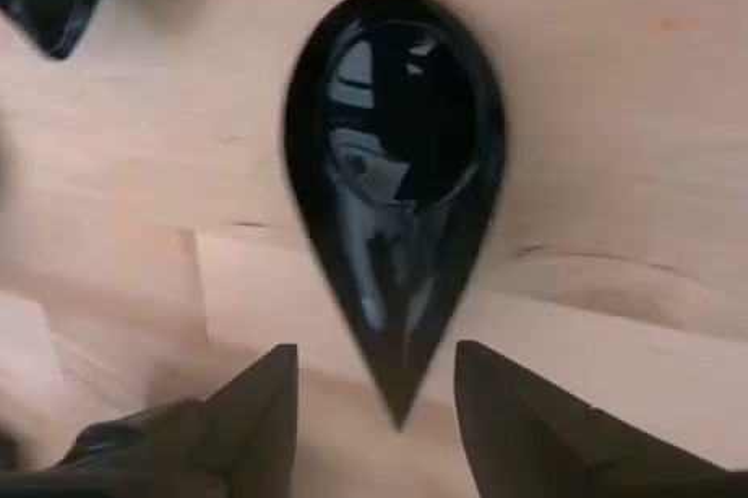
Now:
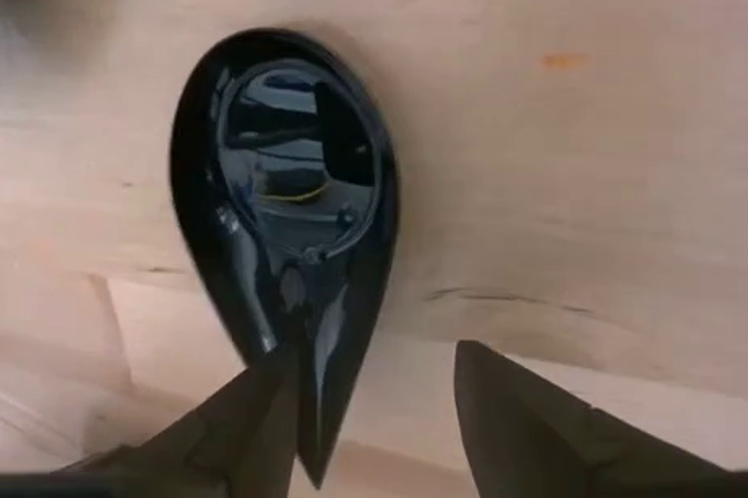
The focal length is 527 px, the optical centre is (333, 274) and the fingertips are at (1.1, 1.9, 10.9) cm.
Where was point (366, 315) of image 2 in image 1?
[458, 272]
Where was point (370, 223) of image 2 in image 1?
[470, 181]
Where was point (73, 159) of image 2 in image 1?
[177, 113]
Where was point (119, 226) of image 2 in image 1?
[214, 180]
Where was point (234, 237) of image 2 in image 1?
[335, 193]
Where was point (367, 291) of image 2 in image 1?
[461, 249]
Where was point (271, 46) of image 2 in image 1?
[393, 4]
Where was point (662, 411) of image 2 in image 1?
[737, 371]
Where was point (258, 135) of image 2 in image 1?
[372, 90]
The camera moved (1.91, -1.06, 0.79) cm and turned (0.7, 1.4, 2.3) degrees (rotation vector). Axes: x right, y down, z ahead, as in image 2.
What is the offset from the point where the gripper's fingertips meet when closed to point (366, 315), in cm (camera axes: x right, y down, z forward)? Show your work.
In image 1: (458, 272)
Lens distortion: small
Corrected for the turn = (458, 272) rotated by (-0.7, -1.4, -2.3) degrees = (444, 274)
Parallax in x = 444 - 366 = 78 px
Pixels from centre = 444 - 333 = 111 px
Depth = (focal length * move right - pixels from centre * move ahead) / parallax = (527 * 1.91 - 111 * 0.79) / 78 = (1006.57 - 87.69) / 78 = 918.88 / 78 = 11.8 cm
Right of the camera = (x - centre x) * depth / focal length = (366 - 333) * 11.8 / 527 = 0.7 cm
Down from the camera = (y - centre y) * depth / focal length = (315 - 274) * 11.8 / 527 = 0.9 cm
From the fingertips = (right, down, depth) - fingertips = (0.7, 0.9, 11.8) - (1.1, 1.9, 10.9) = (-0.4, -1.0, 0.9) cm
Between the fingers? maybe
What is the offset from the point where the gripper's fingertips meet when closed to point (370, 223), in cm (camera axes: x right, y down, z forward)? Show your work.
In image 1: (470, 181)
Lens distortion: small
Corrected for the turn = (470, 181) rotated by (-0.7, -1.4, -2.3) degrees = (452, 183)
Parallax in x = 452 - 370 = 82 px
Pixels from centre = 452 - 333 = 119 px
Depth = (focal length * move right - pixels from centre * move ahead) / parallax = (527 * 1.91 - 119 * 0.79) / 82 = (1006.57 - 94.01) / 82 = 912.56 / 82 = 11.1 cm
Right of the camera = (x - centre x) * depth / focal length = (370 - 333) * 11.1 / 527 = 0.8 cm
Down from the camera = (y - centre y) * depth / focal length = (223 - 274) * 11.1 / 527 = -1.1 cm
From the fingertips = (right, down, depth) - fingertips = (0.8, -1.1, 11.1) - (1.1, 1.9, 10.9) = (-0.3, -3.0, 0.2) cm
Between the fingers? no
